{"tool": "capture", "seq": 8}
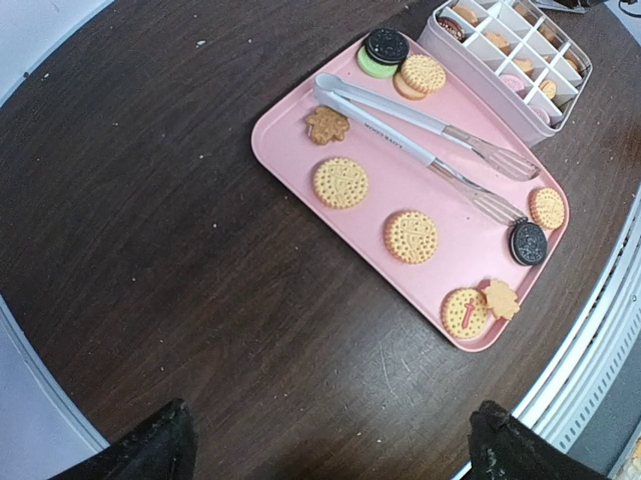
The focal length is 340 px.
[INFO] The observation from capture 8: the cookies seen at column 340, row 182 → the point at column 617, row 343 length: 41.8cm
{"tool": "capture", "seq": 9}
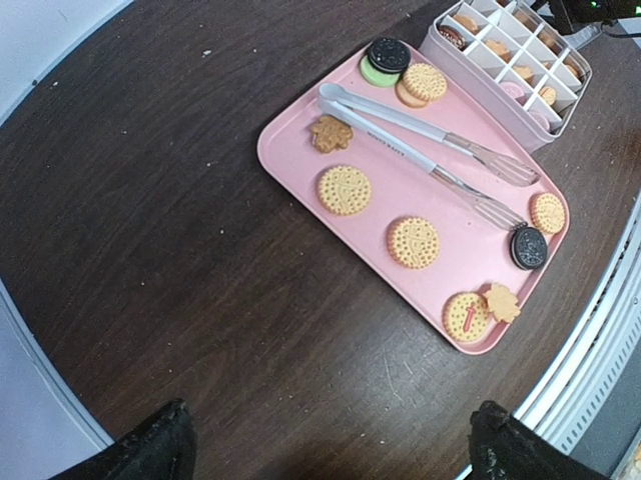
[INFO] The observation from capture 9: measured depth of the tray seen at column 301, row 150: 31.1cm
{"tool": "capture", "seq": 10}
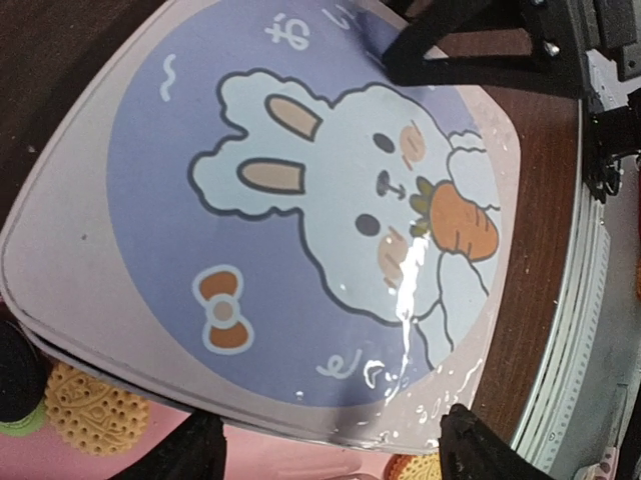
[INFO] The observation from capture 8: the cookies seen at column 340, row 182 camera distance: 29.2cm
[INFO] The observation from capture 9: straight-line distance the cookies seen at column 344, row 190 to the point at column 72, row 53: 41.0cm
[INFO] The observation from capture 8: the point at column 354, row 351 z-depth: 29.1cm
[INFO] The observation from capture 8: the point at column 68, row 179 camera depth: 27.5cm
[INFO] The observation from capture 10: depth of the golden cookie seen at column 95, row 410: 10.6cm
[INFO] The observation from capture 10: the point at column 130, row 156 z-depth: 8.0cm
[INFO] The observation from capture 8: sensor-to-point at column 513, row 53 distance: 29.3cm
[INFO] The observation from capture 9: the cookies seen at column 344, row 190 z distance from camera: 30.0cm
